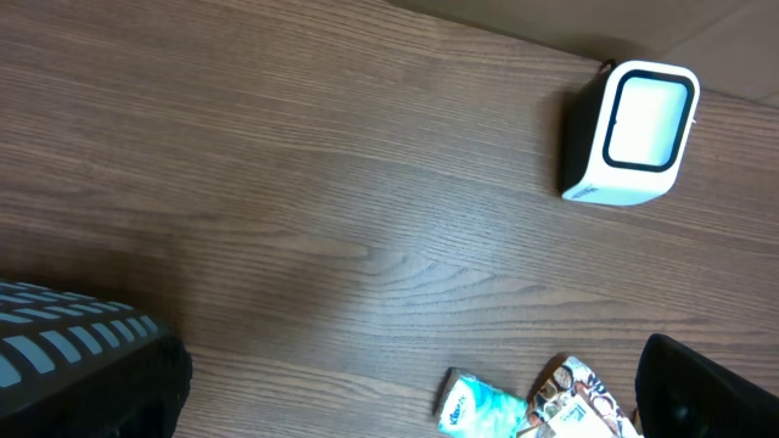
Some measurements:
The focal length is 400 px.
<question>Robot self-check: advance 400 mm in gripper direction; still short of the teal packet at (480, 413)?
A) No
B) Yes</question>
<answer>A</answer>
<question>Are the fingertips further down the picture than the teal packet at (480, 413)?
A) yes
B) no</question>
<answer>B</answer>
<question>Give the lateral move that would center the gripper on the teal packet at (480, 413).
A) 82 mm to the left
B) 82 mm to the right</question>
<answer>B</answer>
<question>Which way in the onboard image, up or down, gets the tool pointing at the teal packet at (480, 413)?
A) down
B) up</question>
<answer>A</answer>
